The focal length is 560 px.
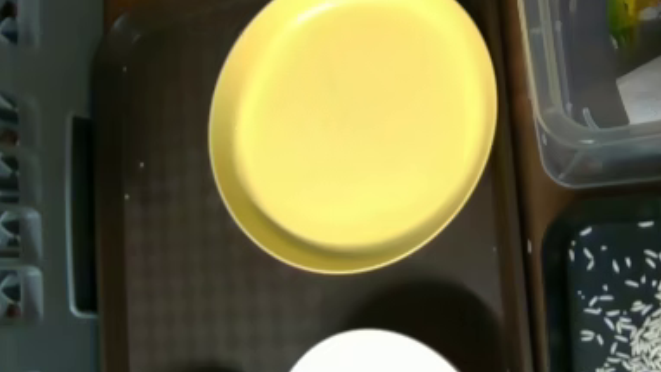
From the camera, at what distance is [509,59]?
31.9cm

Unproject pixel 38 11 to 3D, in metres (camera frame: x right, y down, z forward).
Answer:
(-0.206, -0.123, 0.413)

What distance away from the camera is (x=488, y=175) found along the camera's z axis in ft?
1.03

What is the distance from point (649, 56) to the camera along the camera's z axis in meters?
0.28

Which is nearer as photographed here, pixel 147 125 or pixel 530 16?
pixel 530 16

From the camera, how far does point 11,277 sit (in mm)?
366

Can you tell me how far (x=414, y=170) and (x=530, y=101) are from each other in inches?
2.94

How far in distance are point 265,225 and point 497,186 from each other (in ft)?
0.48

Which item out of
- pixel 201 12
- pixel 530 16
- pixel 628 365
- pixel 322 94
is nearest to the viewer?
pixel 628 365

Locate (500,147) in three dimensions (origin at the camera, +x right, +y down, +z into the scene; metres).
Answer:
(0.095, -0.021, 0.312)

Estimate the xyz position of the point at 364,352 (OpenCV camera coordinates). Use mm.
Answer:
(19, 92, 305)

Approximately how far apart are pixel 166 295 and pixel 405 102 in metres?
0.21

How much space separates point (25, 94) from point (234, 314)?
20.7 cm

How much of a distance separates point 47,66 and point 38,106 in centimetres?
3.1

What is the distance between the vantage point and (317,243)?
35.4 centimetres

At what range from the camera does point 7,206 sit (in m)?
0.37

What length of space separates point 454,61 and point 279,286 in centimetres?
17.6

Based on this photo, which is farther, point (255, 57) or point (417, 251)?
point (255, 57)

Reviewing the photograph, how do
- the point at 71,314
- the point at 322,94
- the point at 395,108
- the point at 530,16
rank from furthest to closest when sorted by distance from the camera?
the point at 71,314
the point at 322,94
the point at 395,108
the point at 530,16

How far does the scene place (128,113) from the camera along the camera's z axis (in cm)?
43.8

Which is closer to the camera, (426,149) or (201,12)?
(426,149)

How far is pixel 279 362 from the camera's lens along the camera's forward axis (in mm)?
357

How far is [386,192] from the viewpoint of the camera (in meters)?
0.34
